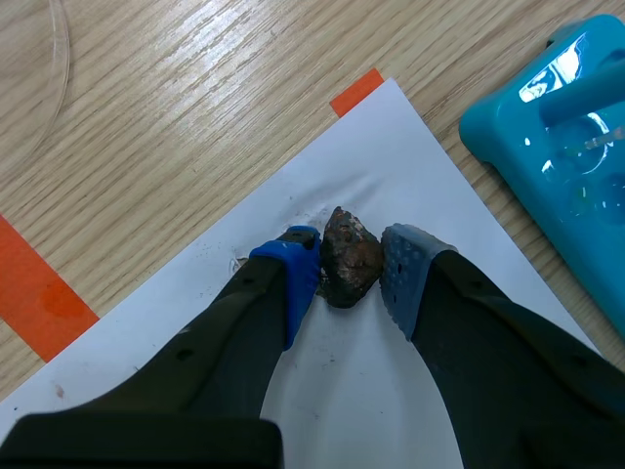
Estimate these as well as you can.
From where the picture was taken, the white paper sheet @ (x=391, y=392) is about 12.5 cm away.
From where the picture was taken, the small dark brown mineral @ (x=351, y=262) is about 10.4 cm away.
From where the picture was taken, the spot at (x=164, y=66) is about 11.5 cm away.
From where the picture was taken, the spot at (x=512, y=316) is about 8.1 cm away.
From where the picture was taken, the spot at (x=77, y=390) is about 11.3 cm away.
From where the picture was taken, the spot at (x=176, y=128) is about 11.6 cm away.
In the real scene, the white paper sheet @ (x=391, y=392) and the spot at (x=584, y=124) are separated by 10.3 cm, point to point.
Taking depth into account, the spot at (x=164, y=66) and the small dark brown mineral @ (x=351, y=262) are 8.1 cm apart.
